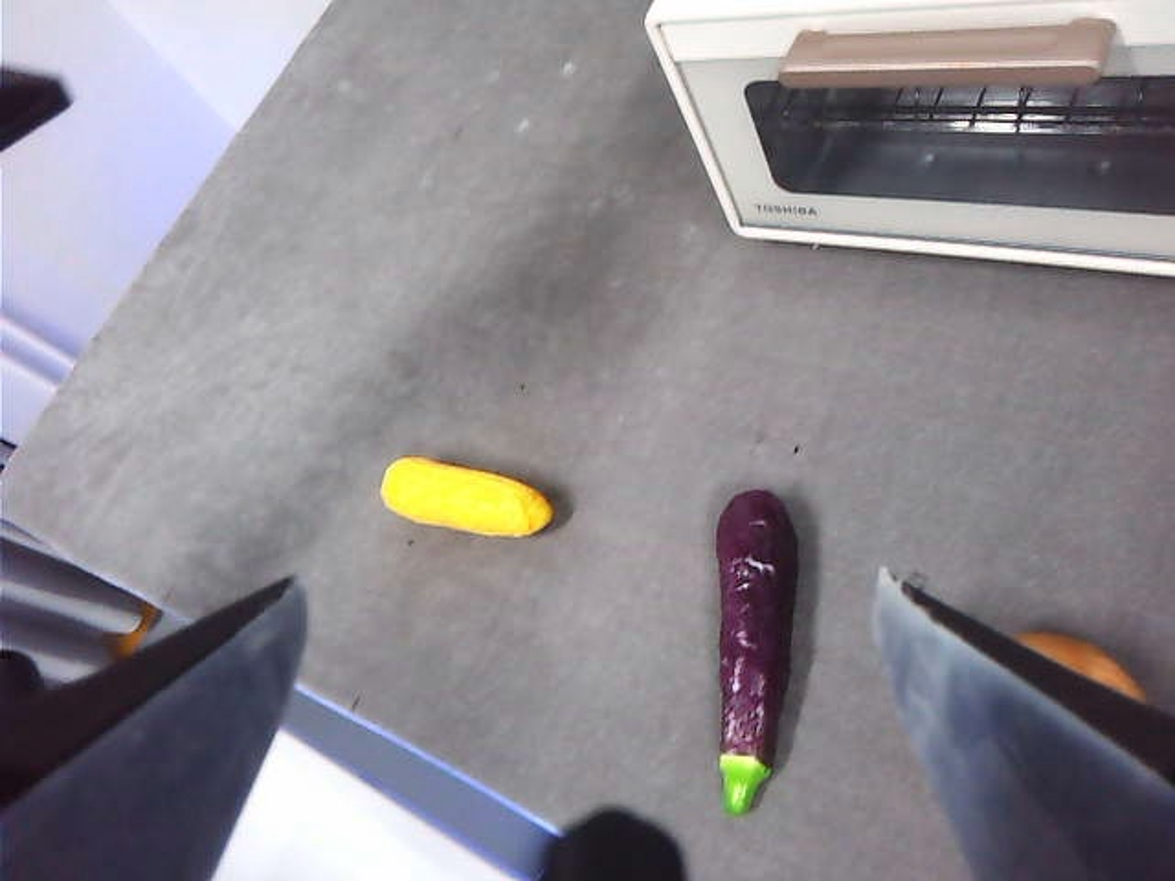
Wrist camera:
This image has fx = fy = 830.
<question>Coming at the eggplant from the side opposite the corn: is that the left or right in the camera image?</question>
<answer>right</answer>
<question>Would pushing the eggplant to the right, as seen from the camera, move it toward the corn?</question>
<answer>no</answer>
